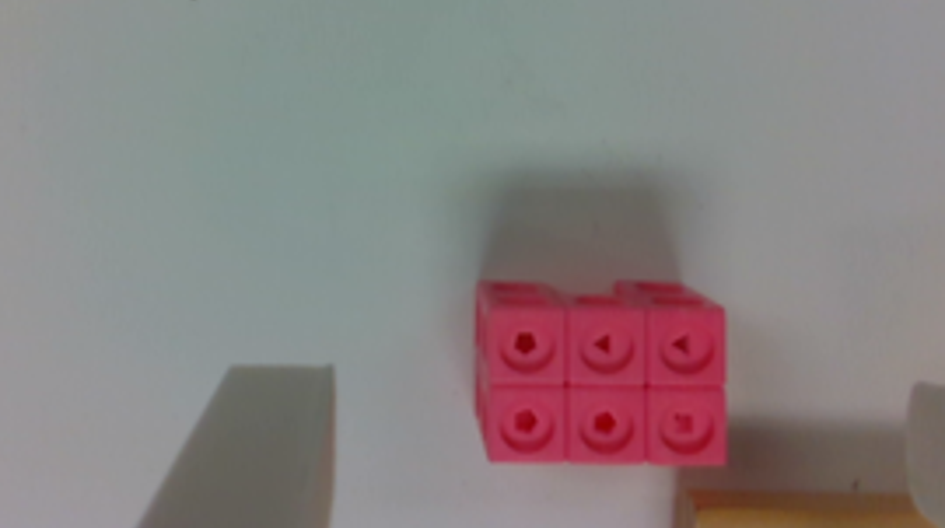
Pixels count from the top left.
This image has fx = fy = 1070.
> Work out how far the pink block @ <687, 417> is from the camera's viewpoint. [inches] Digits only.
10.7
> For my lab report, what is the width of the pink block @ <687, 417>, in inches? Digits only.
0.8
